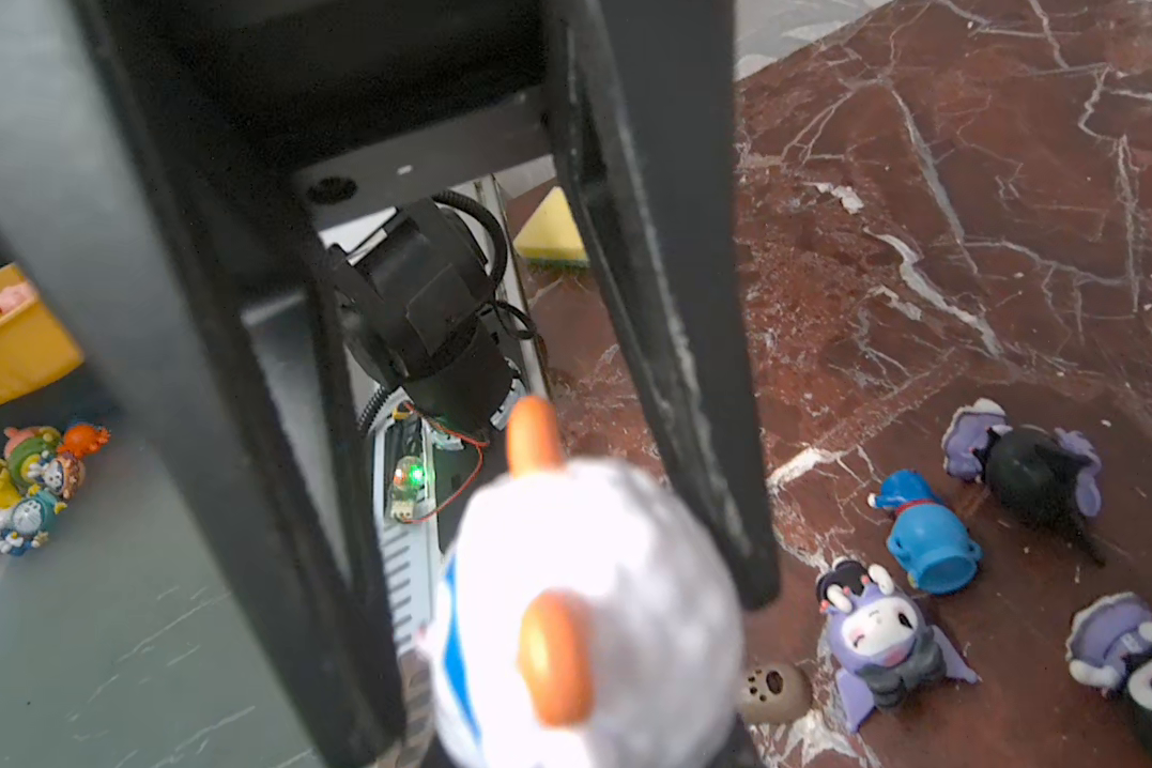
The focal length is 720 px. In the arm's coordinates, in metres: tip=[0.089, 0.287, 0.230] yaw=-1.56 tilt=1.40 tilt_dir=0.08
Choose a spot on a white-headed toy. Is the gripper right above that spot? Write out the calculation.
White-headed toy: at (582, 643)
Going straight down, the gripper lands: below the picture
Error right in the picture ≈ 0.018 m
Error up in the picture ≈ -0.015 m, after correcting for the viewing angle (in raw pixels, the point is above the landing spot)
Picture right, in the arm's axes = (cos(yaw), sin(yaw)) = (cos(-1.56), sin(-1.56)) = (0.011, -1.000)
Picture up, in the arm's axes = (-sin(yaw), cos(yaw)) = (1.000, 0.011)
Move = error right · picture right + error up · picture up = 0.018 · (0.011, -1.000) + (-0.015) · (1.000, 0.011) = (-0.015, -0.018) m
New position = tip + move = (0.089, 0.287) + (-0.015, -0.018) = (0.074, 0.269) m
Length of the move = √((-0.015)² + (-0.018)²) = 0.023 m
Lined up (within 0.02 m)? 0.023 ≥ 0.02, so no
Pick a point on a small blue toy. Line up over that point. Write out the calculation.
Small blue toy: at (932, 544)
Going straight down, the gripper lands: below the picture
Error right in the picture ≈ 0.075 m
Error up in the picture ≈ 0.129 m
Picture right, in the arm's axes = (cos(yaw), sin(yaw)) = (cos(-1.56), sin(-1.56)) = (0.011, -1.000)
Picture up, in the arm's axes = (-sin(yaw), cos(yaw)) = (1.000, 0.011)
Move = error right · picture right + error up · picture up = 0.075 · (0.011, -1.000) + 0.129 · (1.000, 0.011) = (0.130, -0.074) m
New position = tip + move = (0.089, 0.287) + (0.130, -0.074) = (0.219, 0.213) m
Length of the move = √(0.130² + (-0.074)²) = 0.150 m
Lined up before the move (within 0.02 m)? 0.150 ≥ 0.02, so no
